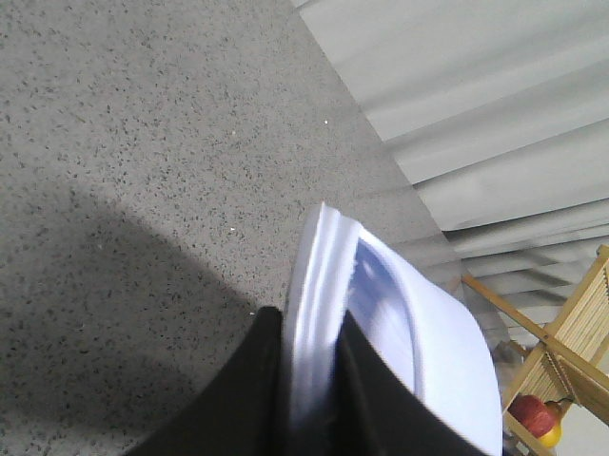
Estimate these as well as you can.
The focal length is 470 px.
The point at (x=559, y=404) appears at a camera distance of 1.02m.
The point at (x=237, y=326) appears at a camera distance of 0.32m.
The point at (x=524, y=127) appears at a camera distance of 0.68m.
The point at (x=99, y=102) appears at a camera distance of 0.26m.
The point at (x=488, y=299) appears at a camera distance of 0.93m.
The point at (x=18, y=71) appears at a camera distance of 0.22m.
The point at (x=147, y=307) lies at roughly 0.26m from the camera.
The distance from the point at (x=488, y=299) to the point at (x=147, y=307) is 0.82m.
